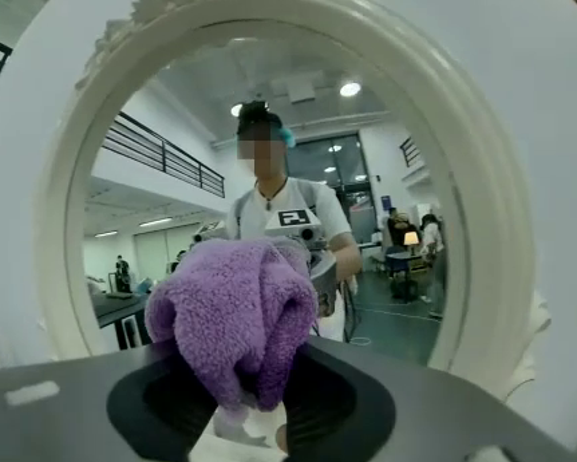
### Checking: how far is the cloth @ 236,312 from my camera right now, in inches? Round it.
3 inches

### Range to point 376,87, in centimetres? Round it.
16 centimetres

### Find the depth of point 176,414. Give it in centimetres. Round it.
6 centimetres

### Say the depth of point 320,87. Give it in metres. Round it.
4.48 metres

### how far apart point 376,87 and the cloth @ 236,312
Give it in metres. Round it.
0.21 metres

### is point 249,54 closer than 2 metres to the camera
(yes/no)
No

